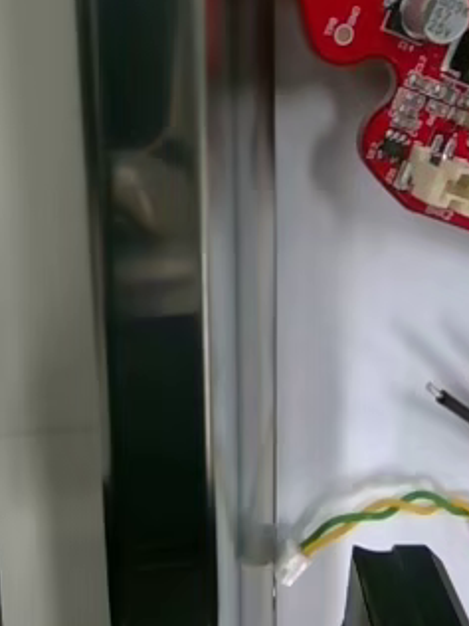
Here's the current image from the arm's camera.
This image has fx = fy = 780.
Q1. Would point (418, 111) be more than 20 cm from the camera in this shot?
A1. no

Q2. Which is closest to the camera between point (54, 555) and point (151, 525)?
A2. point (151, 525)

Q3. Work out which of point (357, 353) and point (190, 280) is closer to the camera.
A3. point (190, 280)

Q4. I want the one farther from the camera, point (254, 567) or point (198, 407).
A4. point (254, 567)

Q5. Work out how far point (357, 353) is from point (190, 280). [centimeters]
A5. 4.7 cm

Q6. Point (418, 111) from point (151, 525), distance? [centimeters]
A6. 5.5 cm

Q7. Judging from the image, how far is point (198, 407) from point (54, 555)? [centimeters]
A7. 5.6 cm

